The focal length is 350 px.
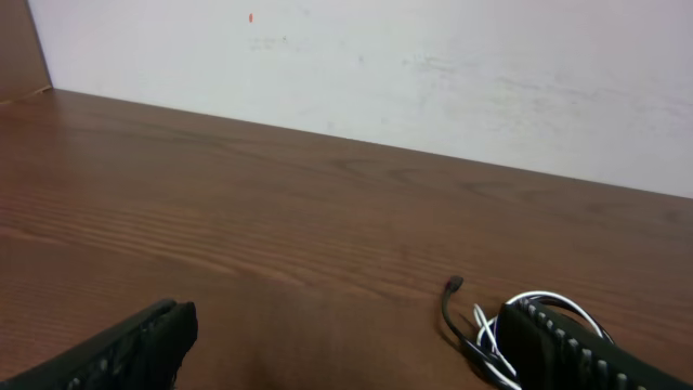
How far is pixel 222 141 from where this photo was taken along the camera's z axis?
0.536 meters

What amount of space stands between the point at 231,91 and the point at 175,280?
380mm

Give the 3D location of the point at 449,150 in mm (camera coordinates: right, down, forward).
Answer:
(175, -79, 610)

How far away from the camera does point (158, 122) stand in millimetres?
557

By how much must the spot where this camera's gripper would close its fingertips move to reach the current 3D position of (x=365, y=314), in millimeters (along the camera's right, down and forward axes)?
(15, 69, 207)

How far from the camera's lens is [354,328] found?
0.945 feet

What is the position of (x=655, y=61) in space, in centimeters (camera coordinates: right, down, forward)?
(45.5, -20.0, 51.7)

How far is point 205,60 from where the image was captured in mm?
564

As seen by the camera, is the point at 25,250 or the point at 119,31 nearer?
the point at 25,250

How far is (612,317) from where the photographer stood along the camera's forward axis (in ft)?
1.127

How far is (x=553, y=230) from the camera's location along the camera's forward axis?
0.466 metres

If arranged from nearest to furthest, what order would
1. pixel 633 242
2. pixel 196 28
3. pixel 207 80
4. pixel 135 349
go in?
pixel 135 349
pixel 633 242
pixel 196 28
pixel 207 80

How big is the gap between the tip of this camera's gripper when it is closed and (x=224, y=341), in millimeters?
204

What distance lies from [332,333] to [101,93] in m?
0.602

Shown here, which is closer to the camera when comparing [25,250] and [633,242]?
[25,250]

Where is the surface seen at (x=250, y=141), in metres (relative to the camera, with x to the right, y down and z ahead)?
(-0.154, -0.085, 0.550)

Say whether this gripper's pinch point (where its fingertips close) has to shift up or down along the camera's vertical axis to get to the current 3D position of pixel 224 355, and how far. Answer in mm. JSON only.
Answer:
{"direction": "down", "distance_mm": 81}

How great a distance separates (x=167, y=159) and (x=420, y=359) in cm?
39.6

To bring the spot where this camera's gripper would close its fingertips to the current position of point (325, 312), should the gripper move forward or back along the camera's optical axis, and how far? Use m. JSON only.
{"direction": "forward", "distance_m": 0.202}

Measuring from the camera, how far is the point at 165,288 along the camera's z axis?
293mm

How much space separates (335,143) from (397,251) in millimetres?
268

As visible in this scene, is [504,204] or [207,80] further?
[207,80]

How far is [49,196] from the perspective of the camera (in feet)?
1.211

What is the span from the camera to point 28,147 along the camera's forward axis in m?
0.441

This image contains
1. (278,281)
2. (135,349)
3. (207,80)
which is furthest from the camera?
(207,80)

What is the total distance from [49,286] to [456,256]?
0.374 meters

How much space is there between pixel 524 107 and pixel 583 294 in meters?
0.317
